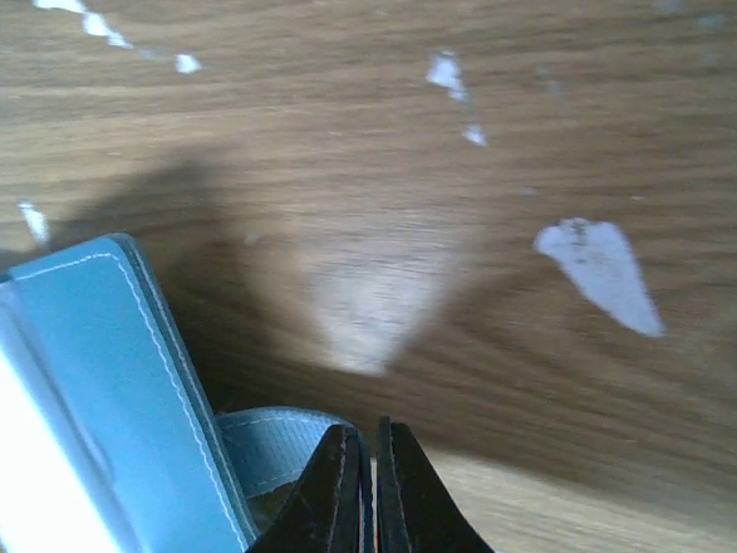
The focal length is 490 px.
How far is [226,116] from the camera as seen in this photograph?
92 mm

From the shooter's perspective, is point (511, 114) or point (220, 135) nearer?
point (511, 114)

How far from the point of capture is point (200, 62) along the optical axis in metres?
0.090

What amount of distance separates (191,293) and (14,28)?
0.069 metres

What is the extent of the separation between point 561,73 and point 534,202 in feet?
0.060

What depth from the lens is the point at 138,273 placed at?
0.092 metres

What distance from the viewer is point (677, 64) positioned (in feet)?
0.200

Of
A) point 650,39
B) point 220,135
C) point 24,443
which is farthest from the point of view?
point 24,443

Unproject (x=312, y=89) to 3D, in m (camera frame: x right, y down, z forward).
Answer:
(-0.010, -0.031, 0.083)

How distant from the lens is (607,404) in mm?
81

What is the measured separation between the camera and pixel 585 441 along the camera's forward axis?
8.5 cm

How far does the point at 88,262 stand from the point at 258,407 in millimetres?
47

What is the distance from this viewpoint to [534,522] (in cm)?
9.7

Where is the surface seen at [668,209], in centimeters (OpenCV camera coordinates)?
(4.1, -0.9, 6.7)

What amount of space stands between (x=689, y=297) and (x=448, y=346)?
0.038 m

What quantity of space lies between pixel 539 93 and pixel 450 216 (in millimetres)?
22

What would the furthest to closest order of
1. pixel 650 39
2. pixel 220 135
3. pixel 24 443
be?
pixel 24 443
pixel 220 135
pixel 650 39

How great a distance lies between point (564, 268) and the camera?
0.076 metres

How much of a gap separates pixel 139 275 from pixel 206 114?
0.108ft

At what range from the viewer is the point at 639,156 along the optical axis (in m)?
0.066

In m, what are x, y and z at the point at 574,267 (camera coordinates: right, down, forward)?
(0.032, -0.001, 0.075)

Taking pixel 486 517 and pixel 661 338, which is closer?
pixel 661 338

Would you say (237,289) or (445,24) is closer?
(445,24)
